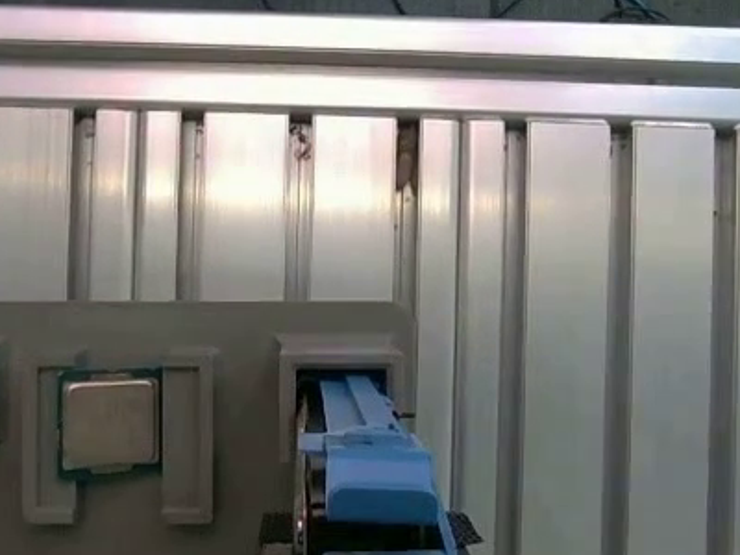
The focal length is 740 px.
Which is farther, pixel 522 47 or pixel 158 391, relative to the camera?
pixel 522 47

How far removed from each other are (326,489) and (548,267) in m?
0.17

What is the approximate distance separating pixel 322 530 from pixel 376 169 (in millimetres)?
169

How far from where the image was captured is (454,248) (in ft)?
0.91

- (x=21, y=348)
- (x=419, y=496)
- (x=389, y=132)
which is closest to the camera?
(x=419, y=496)

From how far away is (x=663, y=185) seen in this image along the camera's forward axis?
28.4 cm

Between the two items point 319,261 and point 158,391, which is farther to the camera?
point 319,261

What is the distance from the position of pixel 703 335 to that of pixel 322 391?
0.522 ft

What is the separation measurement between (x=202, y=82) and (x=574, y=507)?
0.689 ft

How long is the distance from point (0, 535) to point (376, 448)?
18.1 cm

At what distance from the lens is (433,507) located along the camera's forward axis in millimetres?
128

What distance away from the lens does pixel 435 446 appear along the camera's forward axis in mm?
274

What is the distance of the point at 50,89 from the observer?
10.33 inches

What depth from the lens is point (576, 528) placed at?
280 mm

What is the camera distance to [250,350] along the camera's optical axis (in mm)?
258

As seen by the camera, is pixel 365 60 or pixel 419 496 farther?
pixel 365 60

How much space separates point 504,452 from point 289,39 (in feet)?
0.57

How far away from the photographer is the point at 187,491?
251 millimetres

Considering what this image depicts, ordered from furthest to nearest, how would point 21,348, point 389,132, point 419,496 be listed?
point 389,132
point 21,348
point 419,496

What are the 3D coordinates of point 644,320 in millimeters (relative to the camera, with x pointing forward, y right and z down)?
(283, 102, 16)

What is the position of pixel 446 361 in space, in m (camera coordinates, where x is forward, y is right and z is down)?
(0.275, 0.028, 0.031)

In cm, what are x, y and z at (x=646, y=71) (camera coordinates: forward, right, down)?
(28.5, 10.5, -7.8)

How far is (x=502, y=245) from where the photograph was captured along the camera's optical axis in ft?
0.91
